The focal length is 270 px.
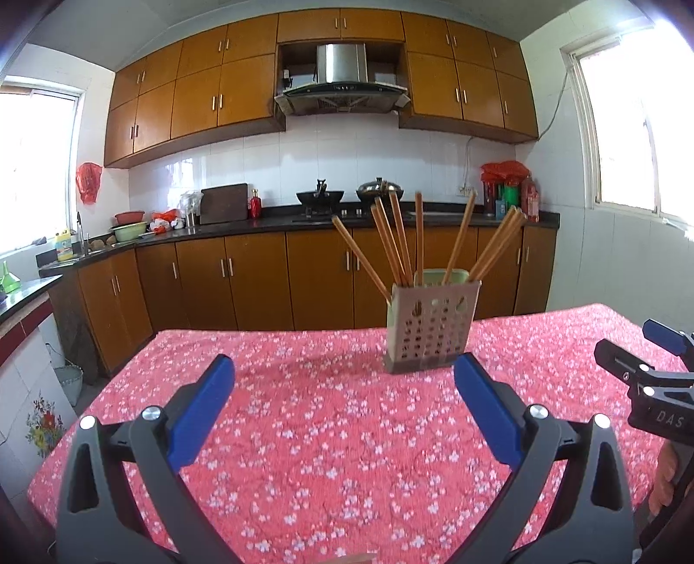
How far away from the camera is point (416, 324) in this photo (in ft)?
1.176

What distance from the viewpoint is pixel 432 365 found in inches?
15.28

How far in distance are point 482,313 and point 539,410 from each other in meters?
1.854

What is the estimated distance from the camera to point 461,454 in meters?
0.224

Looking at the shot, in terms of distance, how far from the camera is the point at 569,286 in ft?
4.629

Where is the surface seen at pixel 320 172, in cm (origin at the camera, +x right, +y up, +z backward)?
(-18.8, 84.0, -189.8)

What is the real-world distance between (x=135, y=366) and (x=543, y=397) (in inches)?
26.27

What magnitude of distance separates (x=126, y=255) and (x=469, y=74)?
9.018 feet

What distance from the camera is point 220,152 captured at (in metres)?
1.813

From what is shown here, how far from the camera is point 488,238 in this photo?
1.511 meters

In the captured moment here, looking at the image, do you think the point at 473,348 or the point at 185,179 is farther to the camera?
the point at 185,179

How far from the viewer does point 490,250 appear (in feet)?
1.052

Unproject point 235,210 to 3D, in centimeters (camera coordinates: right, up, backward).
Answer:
(-84.6, 56.0, -187.2)

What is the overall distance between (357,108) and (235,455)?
2090mm

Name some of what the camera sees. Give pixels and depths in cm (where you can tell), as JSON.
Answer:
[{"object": "beige perforated utensil holder", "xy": [433, 326], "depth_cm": 36.2}, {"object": "window", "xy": [638, 130]}, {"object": "red flowered tablecloth", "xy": [330, 417], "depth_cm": 30.0}]

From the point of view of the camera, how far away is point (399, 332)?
0.362 metres

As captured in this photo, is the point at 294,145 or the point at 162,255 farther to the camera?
the point at 294,145

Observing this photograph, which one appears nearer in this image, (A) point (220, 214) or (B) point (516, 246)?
(B) point (516, 246)
